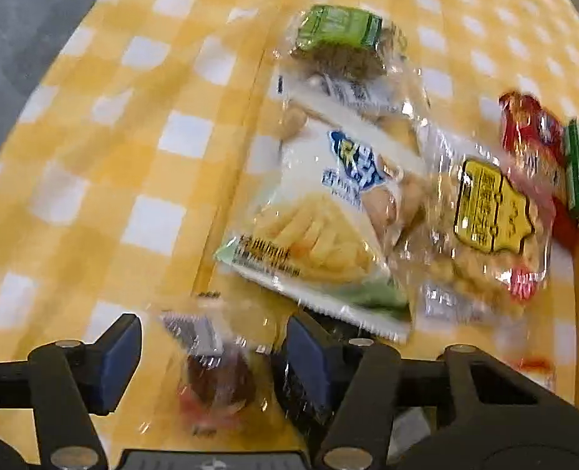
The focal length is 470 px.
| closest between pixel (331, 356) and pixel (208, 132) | Pixel (331, 356). |
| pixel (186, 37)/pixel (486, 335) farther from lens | Pixel (186, 37). |
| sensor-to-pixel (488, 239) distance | 23.6 centimeters. |
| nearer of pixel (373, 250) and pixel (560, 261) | Pixel (373, 250). |
